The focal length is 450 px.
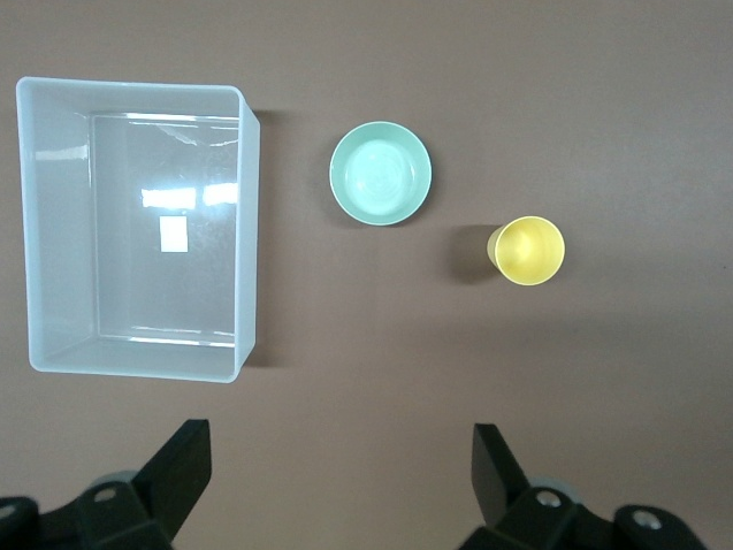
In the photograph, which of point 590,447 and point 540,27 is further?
point 590,447

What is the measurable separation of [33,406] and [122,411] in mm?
124

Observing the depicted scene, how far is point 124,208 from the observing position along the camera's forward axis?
581mm

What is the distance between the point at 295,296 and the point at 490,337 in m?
0.262

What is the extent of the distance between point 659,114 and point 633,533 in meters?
0.610

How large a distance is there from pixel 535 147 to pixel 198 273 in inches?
18.19

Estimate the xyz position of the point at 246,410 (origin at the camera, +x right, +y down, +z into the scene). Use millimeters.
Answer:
(-162, 184, 603)

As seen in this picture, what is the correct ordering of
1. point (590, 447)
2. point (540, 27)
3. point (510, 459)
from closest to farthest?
point (510, 459), point (540, 27), point (590, 447)

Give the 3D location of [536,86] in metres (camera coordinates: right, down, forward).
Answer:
(0.212, -0.234, 0.551)

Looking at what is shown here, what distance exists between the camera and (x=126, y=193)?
57.9 cm

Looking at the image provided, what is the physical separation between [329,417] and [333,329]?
0.121m

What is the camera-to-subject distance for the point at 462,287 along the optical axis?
0.579 metres

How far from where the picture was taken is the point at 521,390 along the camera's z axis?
1.933 ft

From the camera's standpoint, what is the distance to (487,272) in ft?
1.889

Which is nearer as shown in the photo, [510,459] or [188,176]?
[510,459]

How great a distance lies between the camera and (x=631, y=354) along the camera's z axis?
0.580 meters

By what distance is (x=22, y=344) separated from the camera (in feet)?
1.979

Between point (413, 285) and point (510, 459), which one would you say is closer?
point (510, 459)

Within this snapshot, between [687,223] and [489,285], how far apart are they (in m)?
0.263

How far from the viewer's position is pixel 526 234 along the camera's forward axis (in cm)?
54.8

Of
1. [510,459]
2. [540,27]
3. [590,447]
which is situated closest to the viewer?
[510,459]

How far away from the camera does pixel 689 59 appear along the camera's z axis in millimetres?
543

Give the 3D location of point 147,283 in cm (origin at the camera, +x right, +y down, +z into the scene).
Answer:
(-28.9, 1.1, 59.0)
